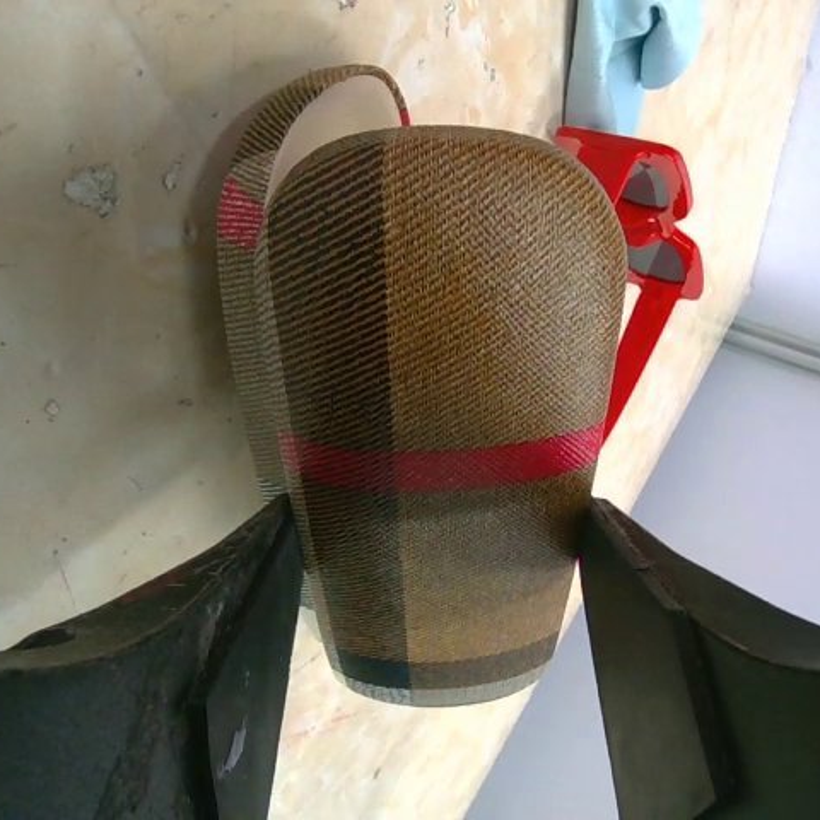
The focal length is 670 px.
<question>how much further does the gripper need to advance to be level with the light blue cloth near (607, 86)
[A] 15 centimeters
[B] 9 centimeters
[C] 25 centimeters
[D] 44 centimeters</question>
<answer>A</answer>
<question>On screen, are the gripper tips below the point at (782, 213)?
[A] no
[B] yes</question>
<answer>B</answer>
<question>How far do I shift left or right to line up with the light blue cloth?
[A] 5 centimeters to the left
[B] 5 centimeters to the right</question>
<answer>B</answer>
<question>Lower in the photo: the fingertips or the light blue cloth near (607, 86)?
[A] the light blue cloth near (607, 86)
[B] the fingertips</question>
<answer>B</answer>
